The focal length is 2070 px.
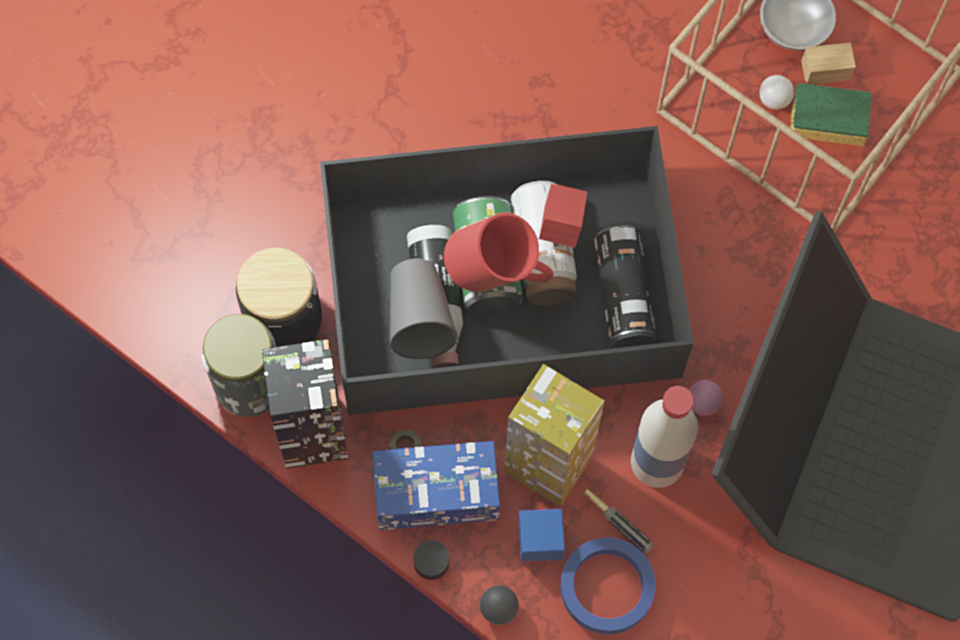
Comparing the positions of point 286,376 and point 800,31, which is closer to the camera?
point 286,376

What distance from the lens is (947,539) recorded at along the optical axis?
7.448ft

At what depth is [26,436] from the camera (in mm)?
3010

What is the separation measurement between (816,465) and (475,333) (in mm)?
410

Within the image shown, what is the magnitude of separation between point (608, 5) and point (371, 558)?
906 mm

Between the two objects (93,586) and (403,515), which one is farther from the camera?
(93,586)

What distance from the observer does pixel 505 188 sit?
7.923 ft

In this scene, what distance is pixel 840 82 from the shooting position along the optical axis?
2468mm

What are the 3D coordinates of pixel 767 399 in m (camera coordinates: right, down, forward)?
(0.303, 0.084, 2.179)

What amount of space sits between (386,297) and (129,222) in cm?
31.4

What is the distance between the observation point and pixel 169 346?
2.35 metres

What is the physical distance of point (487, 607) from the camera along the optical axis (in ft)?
7.27

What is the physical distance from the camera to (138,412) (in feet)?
9.92

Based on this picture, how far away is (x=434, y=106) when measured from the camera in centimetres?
245.3

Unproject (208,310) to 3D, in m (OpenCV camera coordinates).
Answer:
(-0.310, -0.011, 2.365)

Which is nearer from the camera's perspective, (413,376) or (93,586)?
(413,376)

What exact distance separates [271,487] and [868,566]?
40.47 inches

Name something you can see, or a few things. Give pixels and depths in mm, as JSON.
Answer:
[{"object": "laptop", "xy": [852, 435], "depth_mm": 2308}, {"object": "cup", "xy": [419, 311], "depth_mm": 2232}]
